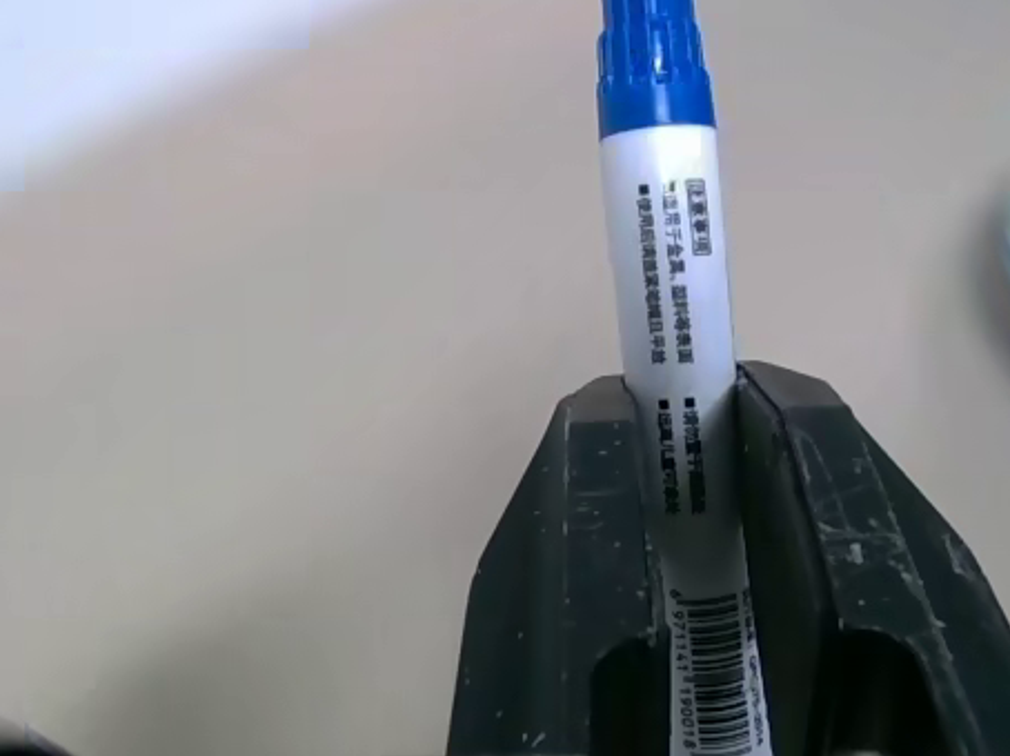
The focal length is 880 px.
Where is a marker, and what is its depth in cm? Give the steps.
Position in the image: (655, 92)
Edge pixels: (622, 343), (730, 333)
Size in pixels = sqrt((730 - 622)^2 + (343 - 333)^2) = 108 px
True size: about 1.1 cm
Distance from the camera = focal length * true size / size in pixels = 880 * 1.1 / 108 = 9.0 cm
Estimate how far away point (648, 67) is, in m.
0.09
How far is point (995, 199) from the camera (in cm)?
31.1
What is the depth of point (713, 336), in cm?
9.1
